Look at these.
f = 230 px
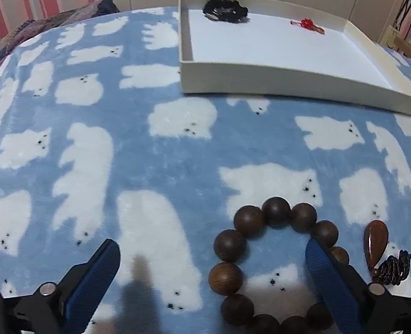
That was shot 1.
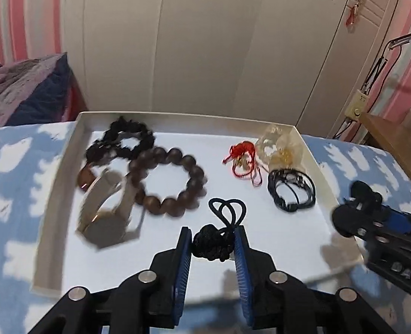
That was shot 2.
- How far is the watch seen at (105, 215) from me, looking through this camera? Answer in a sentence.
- The camera is separated from the watch seen at (105, 215) by 0.180 metres.
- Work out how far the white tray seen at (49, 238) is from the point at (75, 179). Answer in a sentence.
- The white tray seen at (49, 238) and the point at (75, 179) are 0.088 metres apart.
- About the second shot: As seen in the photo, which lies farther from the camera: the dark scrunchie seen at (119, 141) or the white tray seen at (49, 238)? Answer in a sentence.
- Comparing how far the dark scrunchie seen at (119, 141) and the white tray seen at (49, 238) are from the camera, the farther is the dark scrunchie.
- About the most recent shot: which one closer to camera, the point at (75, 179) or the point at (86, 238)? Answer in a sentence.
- Between the point at (75, 179) and the point at (86, 238), the one closer to the camera is the point at (86, 238).
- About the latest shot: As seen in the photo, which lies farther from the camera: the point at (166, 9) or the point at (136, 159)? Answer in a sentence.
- Comparing how far the point at (166, 9) and the point at (136, 159) are from the camera, the farther is the point at (166, 9).
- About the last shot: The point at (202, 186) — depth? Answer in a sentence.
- The point at (202, 186) sits 0.275 metres from the camera.
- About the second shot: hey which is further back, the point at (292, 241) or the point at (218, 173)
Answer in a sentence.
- Of the two, the point at (292, 241) and the point at (218, 173), the farther is the point at (218, 173).
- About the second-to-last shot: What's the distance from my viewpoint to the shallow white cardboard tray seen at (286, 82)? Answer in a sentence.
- The distance from the camera to the shallow white cardboard tray seen at (286, 82) comes out to 0.196 metres.
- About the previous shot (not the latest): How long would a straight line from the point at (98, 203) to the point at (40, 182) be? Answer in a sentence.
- A string stretched from the point at (98, 203) to the point at (40, 182) would measure 0.058 metres.
